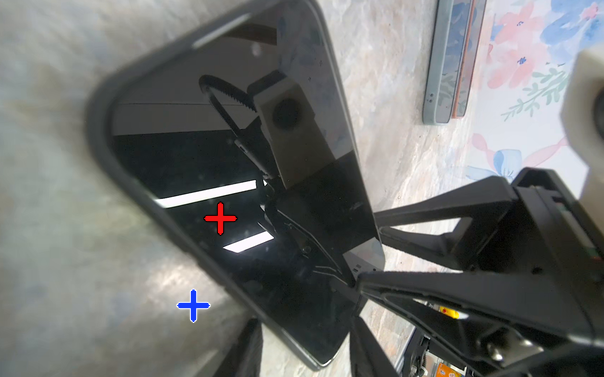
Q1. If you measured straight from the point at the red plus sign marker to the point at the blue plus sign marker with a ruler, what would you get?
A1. 1.1 inches.

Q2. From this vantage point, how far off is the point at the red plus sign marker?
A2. 2.9 inches.

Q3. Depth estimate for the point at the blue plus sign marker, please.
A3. 2.9 inches.

